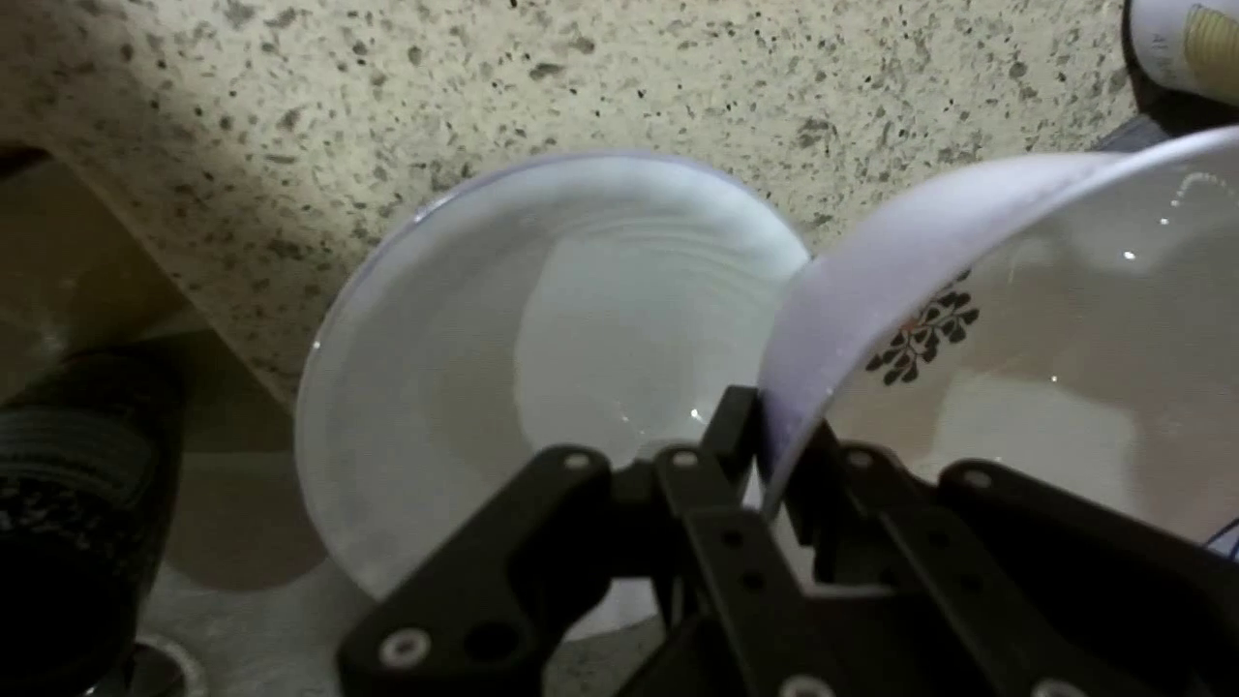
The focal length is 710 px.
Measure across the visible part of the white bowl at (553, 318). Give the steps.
Physical size ≈ 16.0 cm
Opposite edges: (297, 453), (774, 213)
Apparent size = √((774 - 297)² + (453 - 213)²) = 534 px
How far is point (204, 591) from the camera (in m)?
0.407
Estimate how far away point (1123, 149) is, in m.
0.316
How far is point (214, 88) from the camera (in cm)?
19.6
